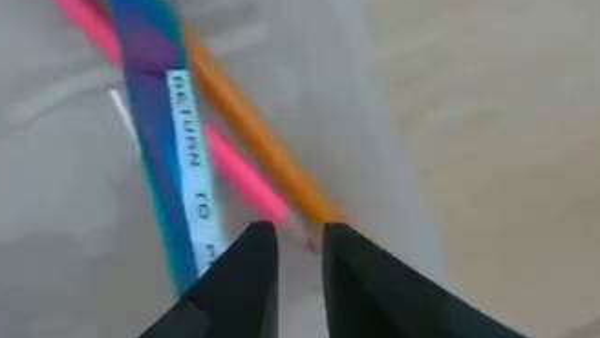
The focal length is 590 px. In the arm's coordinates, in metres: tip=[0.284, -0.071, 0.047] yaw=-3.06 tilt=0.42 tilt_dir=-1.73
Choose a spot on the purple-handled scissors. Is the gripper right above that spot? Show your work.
Purple-handled scissors: at (138, 15)
Spot straight below the gripper: (262, 227)
Error right in the image ≈ -0.034 m
Error up in the image ≈ 0.052 m
Image right, in the arm's axes = (cos(yaw), sin(yaw)) = (cos(-3.06), sin(-3.06)) = (-0.997, -0.082)
Image up, in the arm's axes = (-sin(yaw), cos(yaw)) = (0.082, -0.997)
Move = error right × image right + error up × image up = -0.034 × (-0.997, -0.082) + 0.052 × (0.082, -0.997) = (0.038, -0.049) m
Target = tip + move = (0.284, -0.071) + (0.038, -0.049) = (0.322, -0.120) m
Distance to move = √(0.038² + (-0.049)²) = 0.062 m
Lined up (within 0.02 m)? 0.062 ≥ 0.02, so no
